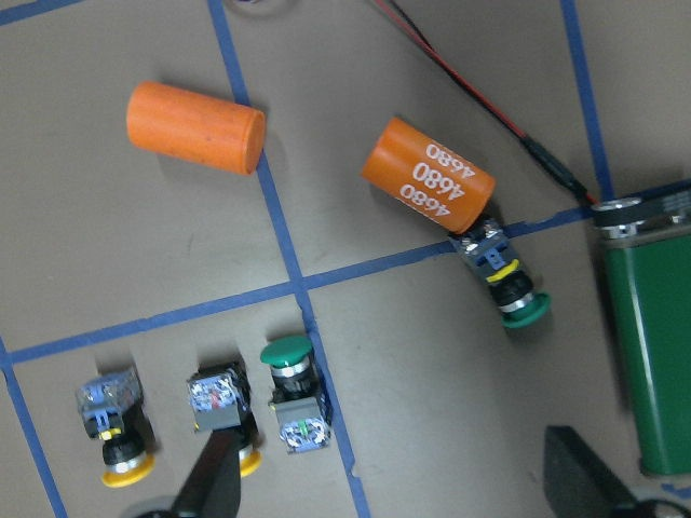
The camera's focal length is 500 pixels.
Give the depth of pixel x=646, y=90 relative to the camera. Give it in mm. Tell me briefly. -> The distance from the camera to pixel x=646, y=90 is 358 millimetres.
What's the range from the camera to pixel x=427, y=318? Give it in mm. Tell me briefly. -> The camera is separated from pixel x=427, y=318 by 384 millimetres.
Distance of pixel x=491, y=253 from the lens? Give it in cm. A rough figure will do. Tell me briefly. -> Pixel x=491, y=253 appears at a camera distance of 34 centimetres.
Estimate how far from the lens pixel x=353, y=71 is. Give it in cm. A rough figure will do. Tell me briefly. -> The z-distance from the camera to pixel x=353, y=71 is 36 centimetres.
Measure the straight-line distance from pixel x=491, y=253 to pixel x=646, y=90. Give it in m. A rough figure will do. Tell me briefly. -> The segment joining pixel x=491, y=253 and pixel x=646, y=90 has a length of 0.17 metres.
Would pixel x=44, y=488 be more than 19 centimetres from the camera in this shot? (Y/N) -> Y
